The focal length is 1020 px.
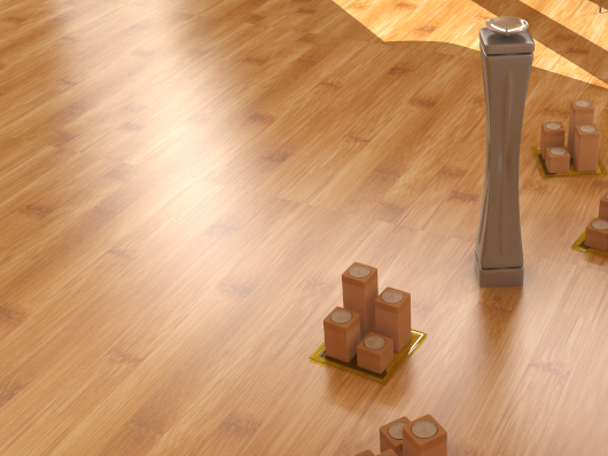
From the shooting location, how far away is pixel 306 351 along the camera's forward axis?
1.67 m

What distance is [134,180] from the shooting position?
7.22ft

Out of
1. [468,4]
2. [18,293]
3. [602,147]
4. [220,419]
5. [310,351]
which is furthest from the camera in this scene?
[468,4]

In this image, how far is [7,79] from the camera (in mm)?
2710

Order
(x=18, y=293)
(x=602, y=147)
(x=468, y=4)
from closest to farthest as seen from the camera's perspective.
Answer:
(x=18, y=293), (x=602, y=147), (x=468, y=4)

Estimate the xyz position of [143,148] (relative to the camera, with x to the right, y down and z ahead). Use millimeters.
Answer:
(-357, -180, 2327)

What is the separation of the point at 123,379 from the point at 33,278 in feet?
1.19

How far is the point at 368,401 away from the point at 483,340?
0.76 ft

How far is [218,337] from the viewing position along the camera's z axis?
172 centimetres

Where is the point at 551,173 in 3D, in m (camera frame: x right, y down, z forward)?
(0.52, -0.11, 2.10)

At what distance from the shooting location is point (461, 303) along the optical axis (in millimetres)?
1750

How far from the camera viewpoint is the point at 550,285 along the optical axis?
177 centimetres

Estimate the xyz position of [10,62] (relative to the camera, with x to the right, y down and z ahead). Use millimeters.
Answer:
(-785, -448, 2809)

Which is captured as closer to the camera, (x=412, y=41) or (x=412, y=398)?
(x=412, y=398)

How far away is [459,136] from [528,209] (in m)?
0.34

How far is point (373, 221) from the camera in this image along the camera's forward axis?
200 cm

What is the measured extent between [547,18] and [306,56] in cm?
72

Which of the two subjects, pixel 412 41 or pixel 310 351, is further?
pixel 412 41

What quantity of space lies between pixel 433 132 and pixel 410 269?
0.55m

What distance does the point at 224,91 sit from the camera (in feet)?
8.42

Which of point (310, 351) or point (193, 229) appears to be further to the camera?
point (193, 229)

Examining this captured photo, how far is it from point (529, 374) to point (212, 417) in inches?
19.3

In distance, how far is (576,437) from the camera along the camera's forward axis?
1.46 metres
